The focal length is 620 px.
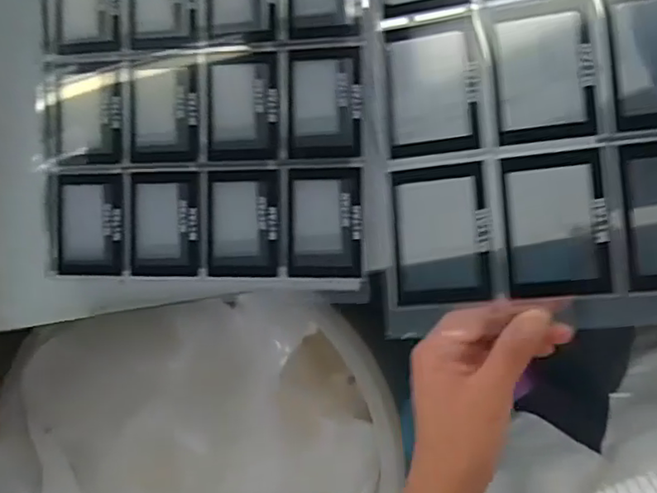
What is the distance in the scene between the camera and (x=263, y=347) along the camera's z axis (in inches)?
33.09

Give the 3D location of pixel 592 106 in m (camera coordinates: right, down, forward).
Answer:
(0.155, -0.082, 0.359)

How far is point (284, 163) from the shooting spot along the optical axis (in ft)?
1.626

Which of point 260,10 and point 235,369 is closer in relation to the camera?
point 260,10

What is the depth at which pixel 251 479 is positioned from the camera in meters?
0.856

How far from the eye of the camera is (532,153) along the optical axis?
1.210ft

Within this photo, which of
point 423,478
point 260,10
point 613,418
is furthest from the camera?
point 260,10

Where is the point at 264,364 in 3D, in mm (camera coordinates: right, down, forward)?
(-86, 158, 842)

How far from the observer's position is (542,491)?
0.388 meters

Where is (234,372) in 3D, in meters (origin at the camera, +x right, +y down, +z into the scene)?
(-0.124, 0.168, 0.838)

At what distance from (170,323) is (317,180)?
0.407 metres

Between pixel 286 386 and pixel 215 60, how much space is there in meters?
0.480

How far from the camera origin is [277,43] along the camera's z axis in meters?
0.496

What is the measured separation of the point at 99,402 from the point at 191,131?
1.687 feet

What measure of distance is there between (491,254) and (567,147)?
0.077 metres

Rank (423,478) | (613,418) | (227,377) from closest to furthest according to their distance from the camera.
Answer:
(423,478) < (613,418) < (227,377)

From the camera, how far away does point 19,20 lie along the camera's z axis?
24.19 inches

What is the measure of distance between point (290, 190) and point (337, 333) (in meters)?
0.266

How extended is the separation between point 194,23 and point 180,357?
0.451 meters

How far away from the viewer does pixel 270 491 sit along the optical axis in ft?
2.827

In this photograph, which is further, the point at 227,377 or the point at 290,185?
the point at 227,377

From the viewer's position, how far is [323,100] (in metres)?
0.487

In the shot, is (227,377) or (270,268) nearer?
(270,268)
